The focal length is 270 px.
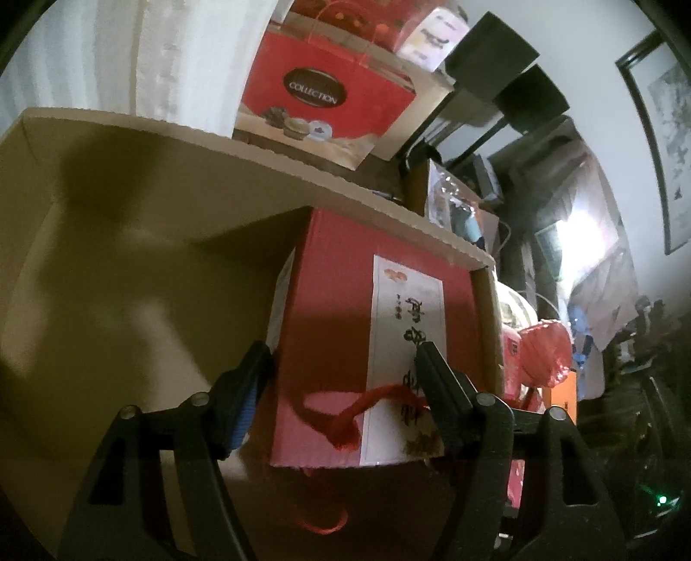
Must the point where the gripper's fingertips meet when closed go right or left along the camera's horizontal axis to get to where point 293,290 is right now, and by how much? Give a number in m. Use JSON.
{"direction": "left", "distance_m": 0.020}

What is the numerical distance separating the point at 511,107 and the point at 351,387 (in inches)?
35.97

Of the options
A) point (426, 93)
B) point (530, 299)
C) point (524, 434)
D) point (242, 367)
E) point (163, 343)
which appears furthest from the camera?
point (530, 299)

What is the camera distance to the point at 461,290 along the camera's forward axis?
0.506ft

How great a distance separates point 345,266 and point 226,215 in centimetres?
8.4

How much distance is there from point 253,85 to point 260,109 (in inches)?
2.29

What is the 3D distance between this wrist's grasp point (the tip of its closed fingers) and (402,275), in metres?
0.05

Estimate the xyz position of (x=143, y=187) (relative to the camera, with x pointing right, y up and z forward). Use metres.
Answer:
(-0.127, 0.057, 0.126)

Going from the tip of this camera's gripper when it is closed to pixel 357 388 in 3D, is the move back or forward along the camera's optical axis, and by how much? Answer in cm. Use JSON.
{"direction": "back", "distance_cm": 3.0}

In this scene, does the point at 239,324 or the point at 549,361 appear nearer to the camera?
the point at 239,324

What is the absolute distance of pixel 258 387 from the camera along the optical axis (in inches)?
3.47

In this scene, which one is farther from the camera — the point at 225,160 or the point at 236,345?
the point at 236,345

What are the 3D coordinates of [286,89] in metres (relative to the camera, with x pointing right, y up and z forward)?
(-0.103, 0.342, 0.385)

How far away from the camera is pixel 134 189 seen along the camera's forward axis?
127 millimetres

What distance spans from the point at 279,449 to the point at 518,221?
0.92 m

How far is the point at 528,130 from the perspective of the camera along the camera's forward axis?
61.6 cm

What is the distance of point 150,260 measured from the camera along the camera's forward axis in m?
0.17

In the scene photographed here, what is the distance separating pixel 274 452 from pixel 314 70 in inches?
19.60

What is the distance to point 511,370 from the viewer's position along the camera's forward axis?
218 mm

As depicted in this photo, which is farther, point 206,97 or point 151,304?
point 206,97

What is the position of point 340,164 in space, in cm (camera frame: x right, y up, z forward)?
(-0.8, 25.6, 56.0)

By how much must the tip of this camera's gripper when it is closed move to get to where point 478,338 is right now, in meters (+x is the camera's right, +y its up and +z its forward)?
(0.083, -0.002, 0.016)

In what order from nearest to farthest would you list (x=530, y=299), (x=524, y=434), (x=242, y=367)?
(x=524, y=434), (x=242, y=367), (x=530, y=299)

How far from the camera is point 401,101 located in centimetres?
39.6

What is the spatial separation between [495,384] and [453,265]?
79mm

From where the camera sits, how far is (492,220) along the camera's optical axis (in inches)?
29.38

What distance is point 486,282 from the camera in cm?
15.9
